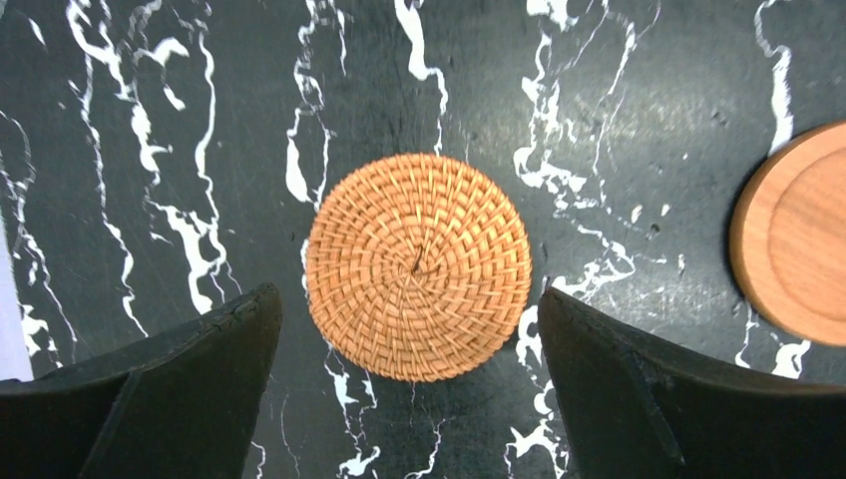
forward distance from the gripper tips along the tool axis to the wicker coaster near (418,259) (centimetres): 2.9
